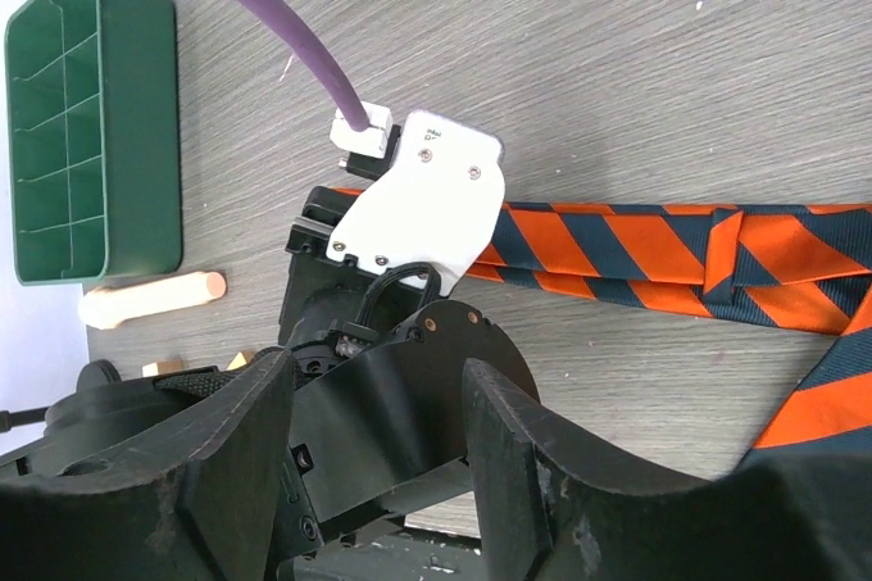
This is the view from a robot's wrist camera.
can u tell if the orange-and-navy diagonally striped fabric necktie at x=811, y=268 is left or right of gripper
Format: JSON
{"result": "right"}
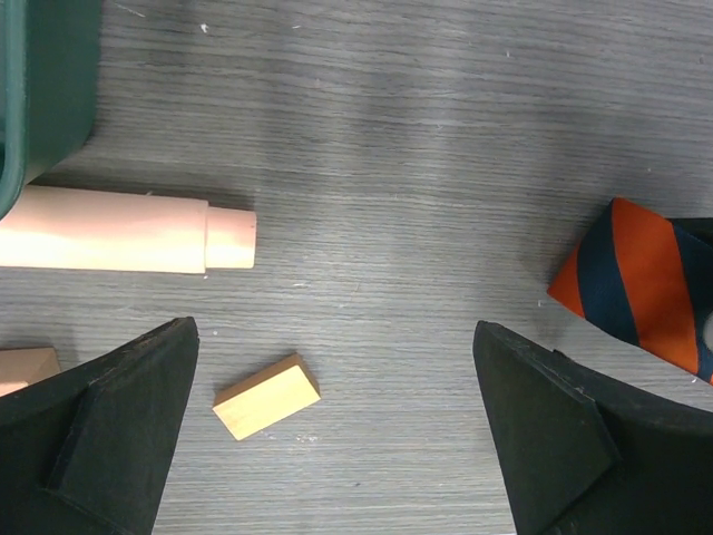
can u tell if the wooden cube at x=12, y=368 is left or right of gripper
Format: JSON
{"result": "left"}
